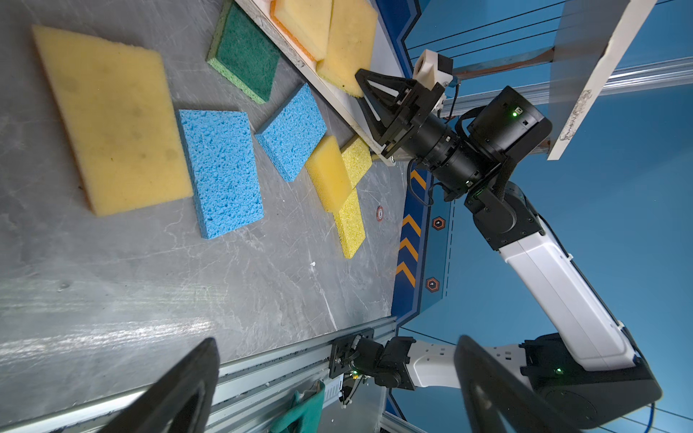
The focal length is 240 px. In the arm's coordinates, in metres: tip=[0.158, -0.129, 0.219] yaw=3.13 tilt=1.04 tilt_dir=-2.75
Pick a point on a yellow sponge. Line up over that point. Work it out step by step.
Yellow sponge: pixel (326, 167)
Spot straight below the gripper: (124, 259)
Gap right in the picture ≈ 0.258 m
Gap up in the picture ≈ 0.082 m
Picture right, in the arm's axes = (cos(yaw), sin(yaw)) = (cos(3.13), sin(3.13)) = (-1.000, 0.012)
Picture up, in the arm's axes = (-sin(yaw), cos(yaw)) = (-0.012, -1.000)
Move = gap right × picture right + gap up × picture up = 0.258 × (-1.000, 0.012) + 0.082 × (-0.012, -1.000) = (-0.259, -0.079) m
Target = tip + move = (0.158, -0.129) + (-0.259, -0.079) = (-0.101, -0.208) m
Distance to move = √((-0.259)² + (-0.079)²) = 0.271 m
Lined up already (within 0.02 m)? 0.271 ≥ 0.02, so no
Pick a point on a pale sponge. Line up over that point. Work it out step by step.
Pale sponge: pixel (107, 78)
Spot straight below the gripper: (124, 259)
Gap right in the picture ≈ -0.006 m
Gap up in the picture ≈ 0.131 m
Picture right, in the arm's axes = (cos(yaw), sin(yaw)) = (cos(3.13), sin(3.13)) = (-1.000, 0.012)
Picture up, in the arm's axes = (-sin(yaw), cos(yaw)) = (-0.012, -1.000)
Move = gap right × picture right + gap up × picture up = -0.006 × (-1.000, 0.012) + 0.131 × (-0.012, -1.000) = (0.004, -0.131) m
Target = tip + move = (0.158, -0.129) + (0.004, -0.131) = (0.162, -0.260) m
Distance to move = √(0.004² + (-0.131)²) = 0.131 m
Lined up already (within 0.02 m)? 0.131 ≥ 0.02, so no
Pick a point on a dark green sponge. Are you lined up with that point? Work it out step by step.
Dark green sponge: pixel (244, 55)
Spot straight below the gripper: (124, 259)
Gap right in the picture ≈ 0.113 m
Gap up in the picture ≈ 0.190 m
Picture right, in the arm's axes = (cos(yaw), sin(yaw)) = (cos(3.13), sin(3.13)) = (-1.000, 0.012)
Picture up, in the arm's axes = (-sin(yaw), cos(yaw)) = (-0.012, -1.000)
Move = gap right × picture right + gap up × picture up = 0.113 × (-1.000, 0.012) + 0.190 × (-0.012, -1.000) = (-0.115, -0.189) m
Target = tip + move = (0.158, -0.129) + (-0.115, -0.189) = (0.043, -0.318) m
Distance to move = √((-0.115)² + (-0.189)²) = 0.221 m
Lined up (within 0.02 m)? 0.221 ≥ 0.02, so no
